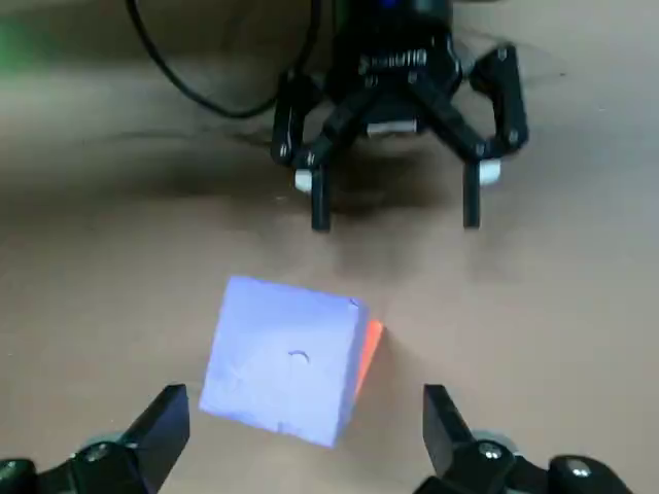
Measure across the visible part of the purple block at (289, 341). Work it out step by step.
True span: about 6.4 cm
Opposite edges: (270, 429), (302, 288)
Span in pixels = sqrt((302 - 270)^2 + (429 - 288)^2) = 145 px
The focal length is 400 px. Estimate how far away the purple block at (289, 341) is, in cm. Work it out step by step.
Depth = focal length * true span / span in pixels = 400 * 6.4 / 145 = 17.7 cm
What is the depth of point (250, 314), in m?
0.191
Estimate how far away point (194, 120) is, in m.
0.347
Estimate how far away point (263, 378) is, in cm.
18.3
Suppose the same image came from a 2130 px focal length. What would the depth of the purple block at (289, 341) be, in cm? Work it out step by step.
Depth = focal length * true span / span in pixels = 2130 * 6.4 / 145 = 94.0 cm
